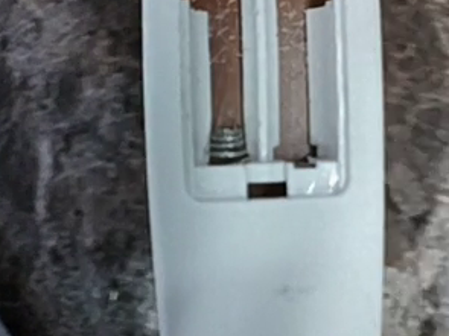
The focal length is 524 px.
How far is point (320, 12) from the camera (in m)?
0.077
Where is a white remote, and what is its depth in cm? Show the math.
Position in the image: (268, 321)
Edge pixels: (147, 187), (383, 180)
Size in pixels = √((383 - 147)² + (187 - 180)²) = 236 px
Real size ≈ 3.5 cm
Distance = focal length × real size / size in pixels = 524 × 3.5 / 236 = 7.8 cm
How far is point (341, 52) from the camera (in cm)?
7.6
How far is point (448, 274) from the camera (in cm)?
9.6
